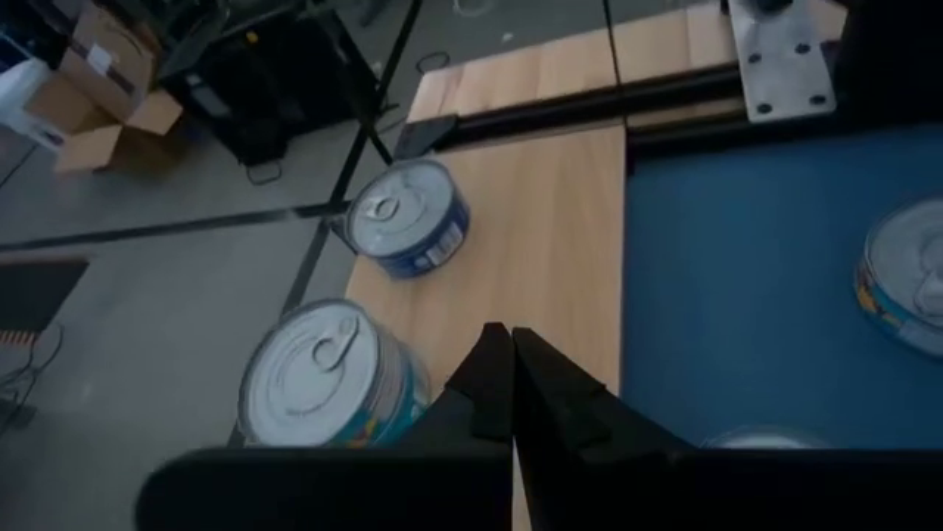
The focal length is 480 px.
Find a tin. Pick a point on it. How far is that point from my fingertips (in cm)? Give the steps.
Where the fingertips would meet: pixel (518, 353), depth ≈ 11.0 cm
Tin: pixel (335, 381), depth ≈ 23.0 cm
Forward = object depth − fingertip depth = 23.0 − 11.0 = 12.0 cm
Right of the fingertips ≈ -7.7 cm
Down from the fingertips ≈ 3.4 cm
Distance = √(forward² + right² + down²) = √(12.0² + (-7.7)² + 3.4²) = 14.7 cm
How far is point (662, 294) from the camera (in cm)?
30.0
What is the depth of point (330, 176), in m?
1.936
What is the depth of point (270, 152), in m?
2.228
